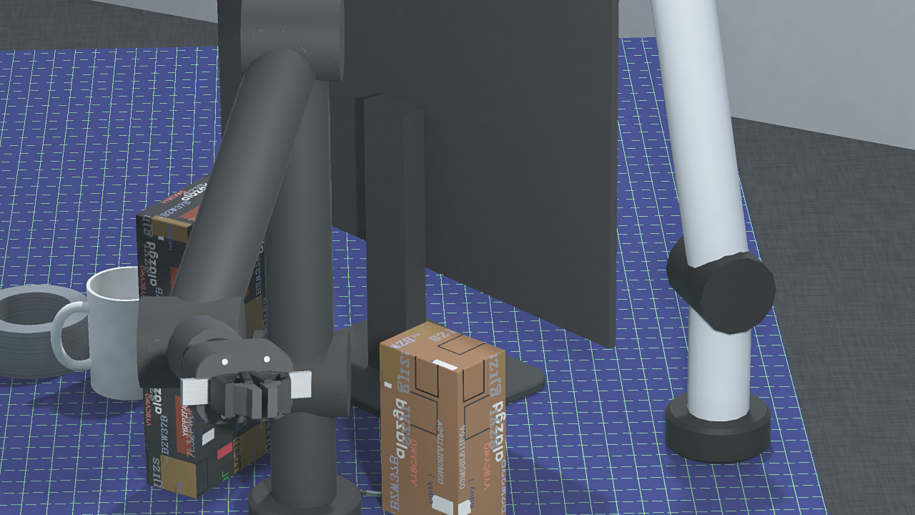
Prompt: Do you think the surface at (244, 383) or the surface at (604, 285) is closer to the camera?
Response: The surface at (244, 383).

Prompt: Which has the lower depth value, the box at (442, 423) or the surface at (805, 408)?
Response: The box at (442, 423).

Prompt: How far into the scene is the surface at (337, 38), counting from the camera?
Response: About 3.52 metres.

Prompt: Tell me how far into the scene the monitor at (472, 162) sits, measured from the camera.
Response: About 3.87 metres.

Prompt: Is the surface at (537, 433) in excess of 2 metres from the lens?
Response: Yes.

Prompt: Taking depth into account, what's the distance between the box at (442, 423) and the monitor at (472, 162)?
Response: About 0.30 metres.

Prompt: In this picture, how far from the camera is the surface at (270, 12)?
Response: About 3.53 metres.

